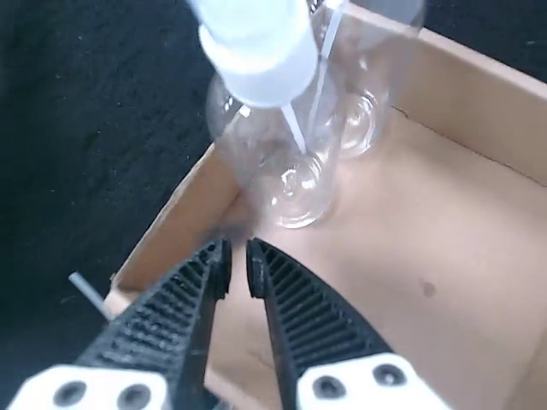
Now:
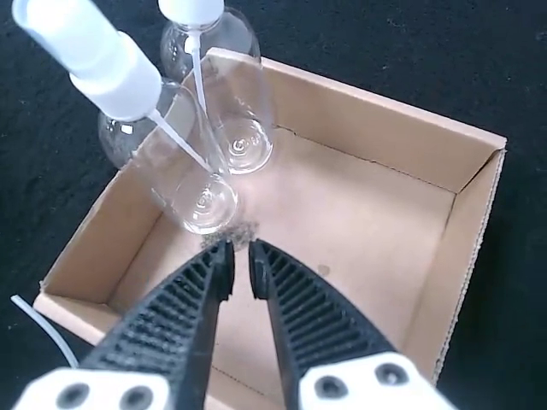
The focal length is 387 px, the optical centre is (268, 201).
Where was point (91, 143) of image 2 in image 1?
[158, 98]
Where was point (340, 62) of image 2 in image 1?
[471, 29]
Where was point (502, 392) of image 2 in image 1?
out of view
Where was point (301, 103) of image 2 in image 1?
[435, 84]
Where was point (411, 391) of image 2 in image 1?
on the gripper
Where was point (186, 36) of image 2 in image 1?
out of view
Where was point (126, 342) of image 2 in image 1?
on the gripper
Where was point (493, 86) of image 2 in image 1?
out of view
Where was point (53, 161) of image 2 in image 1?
[115, 114]
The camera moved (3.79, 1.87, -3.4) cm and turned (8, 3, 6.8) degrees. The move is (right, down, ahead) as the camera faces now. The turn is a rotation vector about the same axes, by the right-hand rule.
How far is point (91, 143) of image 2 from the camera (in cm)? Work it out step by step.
In image 1: (158, 98)
Lens distortion: small
Without the rotation = (158, 98) rotated by (-8, -3, -6.8) degrees = (131, 167)
Parallax in x = 131 - 91 = 40 px
Pixels from centre = 131 - 268 = -137 px
Depth = (focal length * move right - pixels from centre * move ahead) / parallax = (387 * 3.79 - (-137) * (-3.4)) / 40 = (1466.73 - 465.8) / 40 = 1000.93 / 40 = 25.0 cm
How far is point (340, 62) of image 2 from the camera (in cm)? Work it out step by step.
In image 1: (471, 29)
Lens distortion: small
Without the rotation = (471, 29) rotated by (-8, -3, -6.8) degrees = (419, 74)
Parallax in x = 419 - 340 = 79 px
Pixels from centre = 419 - 268 = 151 px
Depth = (focal length * move right - pixels from centre * move ahead) / parallax = (387 * 3.79 - 151 * (-3.4)) / 79 = (1466.73 - (-513.4)) / 79 = 1980.13 / 79 = 25.1 cm
